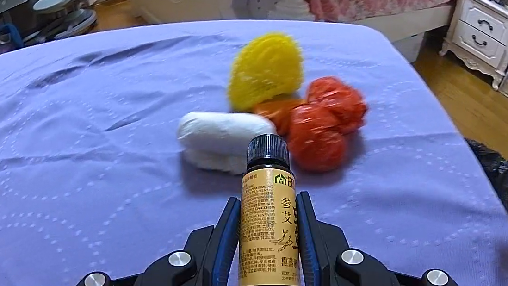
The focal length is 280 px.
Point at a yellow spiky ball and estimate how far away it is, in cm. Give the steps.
Location: (266, 71)
Edge pixels: (228, 84), (302, 55)
Span in the image = √((302 - 228)² + (84 - 55)²) = 79 px
Real span ≈ 6.5 cm
Distance = focal length × real span / span in the image = 280 × 6.5 / 79 = 23.0 cm
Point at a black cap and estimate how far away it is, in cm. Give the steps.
Location: (268, 151)
Edge pixels: (247, 150), (288, 150)
Span in the image = 288 - 247 = 41 px
Real span ≈ 1.8 cm
Distance = focal length × real span / span in the image = 280 × 1.8 / 41 = 12.3 cm
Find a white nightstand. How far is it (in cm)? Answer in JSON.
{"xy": [491, 32], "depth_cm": 136.8}
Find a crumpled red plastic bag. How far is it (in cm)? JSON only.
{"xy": [324, 125], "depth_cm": 18.6}
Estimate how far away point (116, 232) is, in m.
0.156
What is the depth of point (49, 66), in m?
0.301
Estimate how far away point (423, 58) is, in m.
1.689
